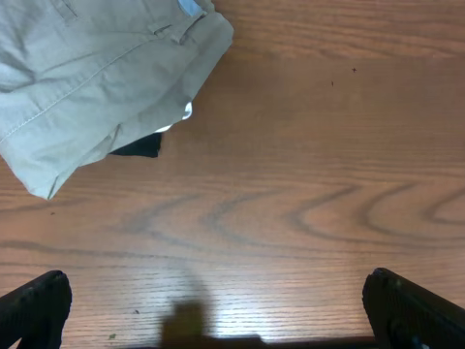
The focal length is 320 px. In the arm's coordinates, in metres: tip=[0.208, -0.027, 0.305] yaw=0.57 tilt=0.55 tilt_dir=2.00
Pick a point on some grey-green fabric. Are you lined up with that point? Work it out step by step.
Grey-green fabric: pixel (75, 74)
Spot straight below the gripper: (194, 221)
Gap right in the picture ~ -0.112 m
Gap up in the picture ~ 0.137 m
Picture right, in the arm's axes = (cos(yaw), sin(yaw)) = (cos(0.57), sin(0.57)) = (0.842, 0.540)
Picture up, in the arm's axes = (-sin(yaw), cos(yaw)) = (-0.540, 0.842)
Move = gap right * picture right + gap up * picture up = -0.112 * (0.842, 0.540) + 0.137 * (-0.540, 0.842) = (-0.168, 0.055) m
Target = tip + move = (0.208, -0.027) + (-0.168, 0.055) = (0.040, 0.028) m
Length of the move = sqrt((-0.168)**2 + 0.055**2) = 0.177 m
Lined up (within 0.02 m)? 0.177 >= 0.02, so no
